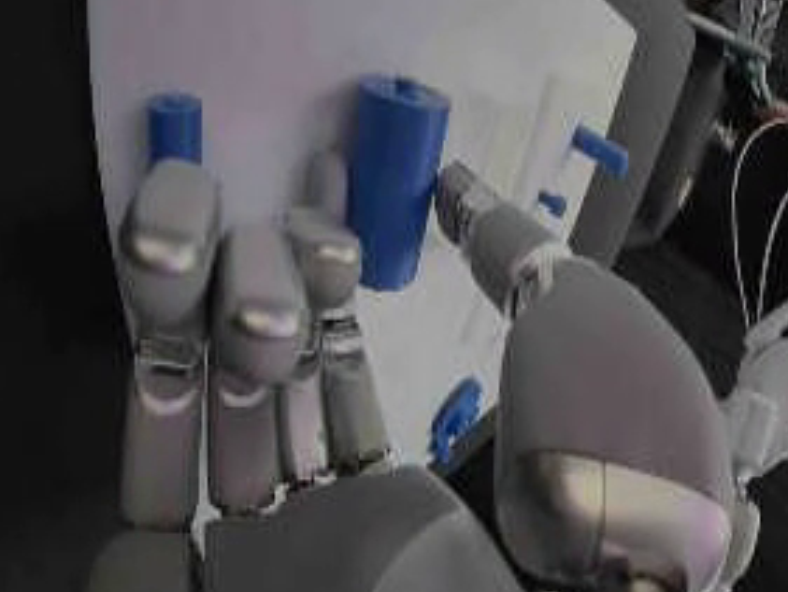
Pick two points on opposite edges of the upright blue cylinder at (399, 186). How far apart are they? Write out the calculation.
True size ≈ 3.0 cm
Edge pixels: (348, 176), (433, 193)
Size in the image = √((433 − 348)² + (193 − 176)²) = 87 px
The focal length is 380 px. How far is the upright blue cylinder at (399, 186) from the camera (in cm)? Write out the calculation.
Depth = focal length × true size ÷ size in the image = 380 × 3.0 ÷ 87 = 13.1 cm
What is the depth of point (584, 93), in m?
0.24
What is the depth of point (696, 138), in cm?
107.8
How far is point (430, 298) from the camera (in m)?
0.22
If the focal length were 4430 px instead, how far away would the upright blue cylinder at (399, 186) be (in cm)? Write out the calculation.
Depth = focal length × true size ÷ size in the image = 4430 × 3.0 ÷ 87 = 152.8 cm
